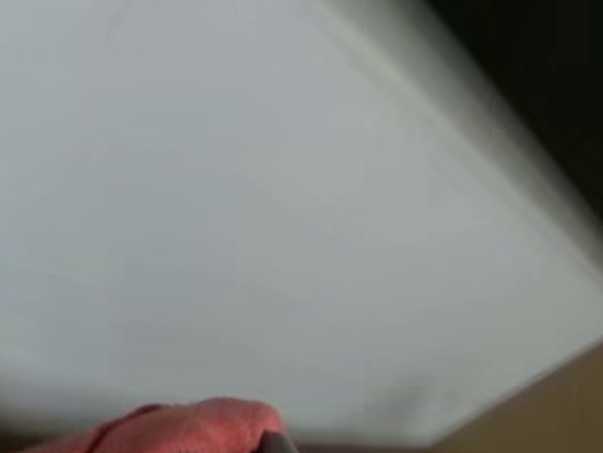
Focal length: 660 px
1. Which is closer to the camera if you compare pixel (575,27) and pixel (340,17)?
Pixel (340,17) is nearer the lens.
2. Please tell me the depth of pixel (511,31) as seen from the camera.
Approximately 16.7 inches.
3. What's the camera's distance to pixel (386,248)?
I'd estimate 18.9 inches.
4. How far away does pixel (537,63) sit from the point where this was shot?
That's 17.8 inches.
5. How far from the camera would you say pixel (501,208) is?
20.2 inches.
6. Report the depth value at pixel (77,407).
It's roughly 18.3 inches from the lens.
7. Measure how far pixel (537,63) and pixel (386,248) are from each other.
Around 6.3 inches.
